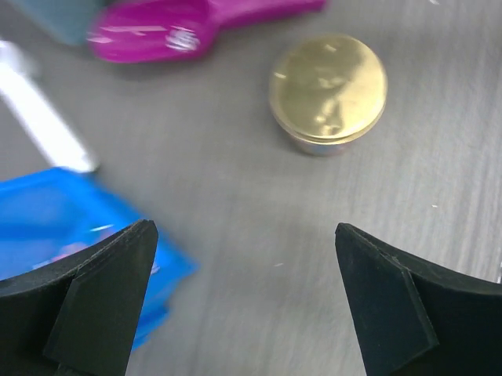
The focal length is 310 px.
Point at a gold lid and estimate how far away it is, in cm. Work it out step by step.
Pixel: (328, 85)
Edges: (271, 89), (386, 89)
Size in pixels = 386 - 271 = 115 px
True size ≈ 8.4 cm
Depth = focal length · true size / size in pixels = 310 · 8.4 / 115 = 22.6 cm
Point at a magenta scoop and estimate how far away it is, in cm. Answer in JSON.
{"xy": [143, 30], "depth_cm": 29.6}
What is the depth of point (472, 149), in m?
0.263
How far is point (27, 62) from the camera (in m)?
0.361
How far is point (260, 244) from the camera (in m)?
0.288
